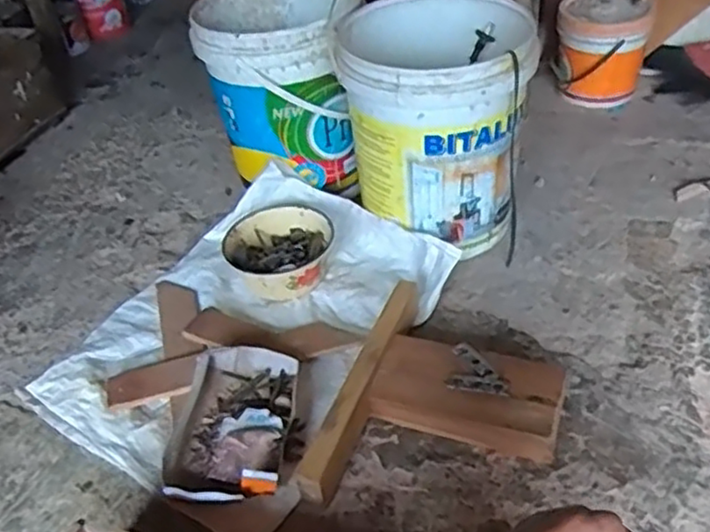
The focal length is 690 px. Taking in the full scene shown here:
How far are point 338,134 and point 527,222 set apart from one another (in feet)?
1.244

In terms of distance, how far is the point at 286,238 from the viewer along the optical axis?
1216 mm

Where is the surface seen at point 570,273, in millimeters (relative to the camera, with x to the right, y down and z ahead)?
(359, 12, 1147)

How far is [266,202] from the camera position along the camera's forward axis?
1238 mm

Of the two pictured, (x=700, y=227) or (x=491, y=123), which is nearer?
(x=491, y=123)

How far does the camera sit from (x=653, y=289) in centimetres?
109.3

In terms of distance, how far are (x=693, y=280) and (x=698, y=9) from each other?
0.878 m

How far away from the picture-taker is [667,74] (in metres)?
1.576

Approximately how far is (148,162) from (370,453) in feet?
3.061

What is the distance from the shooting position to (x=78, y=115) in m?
1.701

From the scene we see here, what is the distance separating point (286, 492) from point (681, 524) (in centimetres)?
46.9

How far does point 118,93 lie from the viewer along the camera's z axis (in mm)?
1751

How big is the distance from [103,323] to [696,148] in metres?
1.170

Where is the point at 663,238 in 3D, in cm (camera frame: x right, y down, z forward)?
(53.0, -4.7, 117.9)

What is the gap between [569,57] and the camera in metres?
1.487

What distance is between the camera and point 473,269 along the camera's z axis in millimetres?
1177

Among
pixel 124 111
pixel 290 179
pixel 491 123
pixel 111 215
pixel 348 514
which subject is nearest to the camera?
pixel 348 514

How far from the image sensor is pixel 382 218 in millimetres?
1181

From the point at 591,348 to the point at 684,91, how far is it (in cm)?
80.6

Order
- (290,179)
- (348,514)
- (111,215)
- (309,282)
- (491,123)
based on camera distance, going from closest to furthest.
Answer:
1. (348,514)
2. (491,123)
3. (309,282)
4. (290,179)
5. (111,215)

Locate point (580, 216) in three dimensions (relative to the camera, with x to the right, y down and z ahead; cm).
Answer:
(41.3, -9.0, 125.9)

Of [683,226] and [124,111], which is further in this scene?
[124,111]

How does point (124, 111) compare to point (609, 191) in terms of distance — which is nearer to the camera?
point (609, 191)
